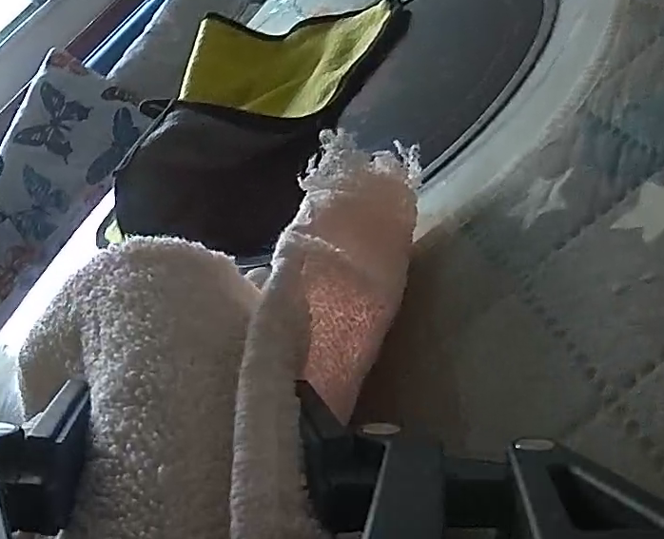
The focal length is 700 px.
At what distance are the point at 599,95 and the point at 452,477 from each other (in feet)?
0.58

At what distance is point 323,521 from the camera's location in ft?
0.31

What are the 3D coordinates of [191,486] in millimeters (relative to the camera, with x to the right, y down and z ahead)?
(-20, 33, 102)

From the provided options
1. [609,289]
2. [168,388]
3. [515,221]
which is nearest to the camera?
[168,388]

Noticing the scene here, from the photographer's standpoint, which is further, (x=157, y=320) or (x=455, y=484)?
(x=157, y=320)

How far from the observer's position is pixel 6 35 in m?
2.57

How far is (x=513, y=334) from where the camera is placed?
180 millimetres

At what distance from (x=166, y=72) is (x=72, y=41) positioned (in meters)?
0.79

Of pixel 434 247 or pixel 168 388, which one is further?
pixel 434 247

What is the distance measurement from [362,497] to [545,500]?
0.03m

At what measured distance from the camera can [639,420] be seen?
13.6cm

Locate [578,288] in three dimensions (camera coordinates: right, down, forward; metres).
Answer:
(0.064, 0.005, 0.174)

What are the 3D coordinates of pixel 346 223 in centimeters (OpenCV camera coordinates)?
(0.3, -1.0, 16.3)

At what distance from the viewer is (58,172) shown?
187.0cm

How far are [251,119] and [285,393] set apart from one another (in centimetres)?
29.1

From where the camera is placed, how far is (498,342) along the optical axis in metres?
0.18

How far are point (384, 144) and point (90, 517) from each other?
0.25 metres

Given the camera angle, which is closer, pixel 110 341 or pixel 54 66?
pixel 110 341

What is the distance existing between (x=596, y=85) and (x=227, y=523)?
0.20m

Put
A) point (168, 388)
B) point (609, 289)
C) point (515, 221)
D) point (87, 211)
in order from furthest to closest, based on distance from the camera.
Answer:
point (87, 211) → point (515, 221) → point (609, 289) → point (168, 388)

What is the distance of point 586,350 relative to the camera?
0.16 m

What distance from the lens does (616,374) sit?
14.8 cm

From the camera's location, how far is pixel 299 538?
0.309ft
